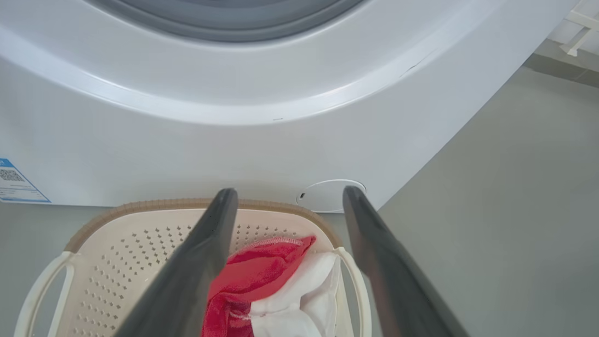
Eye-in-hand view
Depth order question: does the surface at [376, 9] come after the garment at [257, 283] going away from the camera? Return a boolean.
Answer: False
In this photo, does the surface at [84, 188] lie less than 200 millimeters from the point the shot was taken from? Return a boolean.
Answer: False
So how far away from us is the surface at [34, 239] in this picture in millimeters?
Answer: 371
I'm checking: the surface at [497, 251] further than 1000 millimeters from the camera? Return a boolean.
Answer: False
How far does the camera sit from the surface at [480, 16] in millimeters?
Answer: 221
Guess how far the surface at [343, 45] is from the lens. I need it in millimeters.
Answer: 248
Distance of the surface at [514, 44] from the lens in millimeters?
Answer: 243
